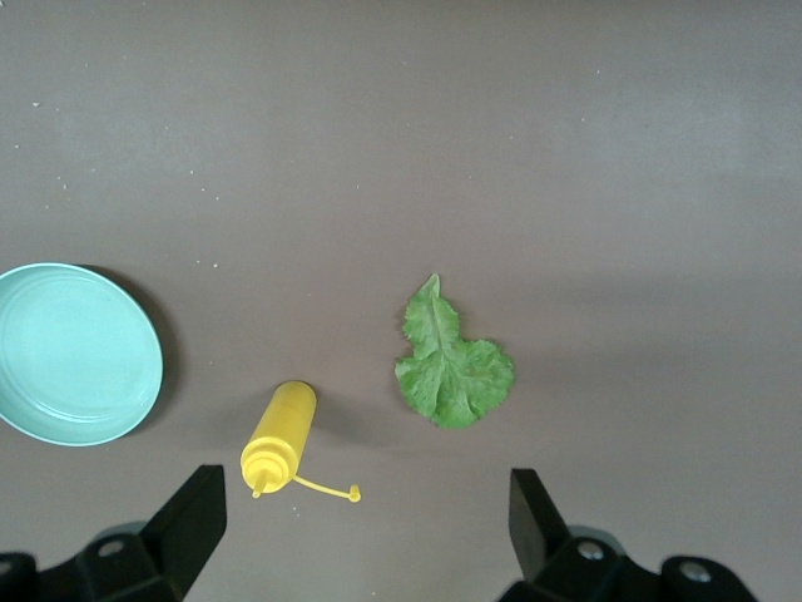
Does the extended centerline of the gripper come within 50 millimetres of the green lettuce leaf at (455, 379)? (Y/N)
N
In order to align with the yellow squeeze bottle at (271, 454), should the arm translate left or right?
left
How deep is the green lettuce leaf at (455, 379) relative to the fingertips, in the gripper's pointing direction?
35.6 centimetres
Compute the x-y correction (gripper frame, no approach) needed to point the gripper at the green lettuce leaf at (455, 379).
7.0 centimetres to the right, then 6.5 centimetres down
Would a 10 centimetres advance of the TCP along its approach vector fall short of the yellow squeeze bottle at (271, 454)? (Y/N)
Y
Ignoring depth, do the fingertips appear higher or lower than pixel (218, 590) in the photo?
higher
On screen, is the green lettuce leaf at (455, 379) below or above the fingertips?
above
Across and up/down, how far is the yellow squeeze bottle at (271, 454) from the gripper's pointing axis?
9.0 centimetres to the left, then 8.2 centimetres down
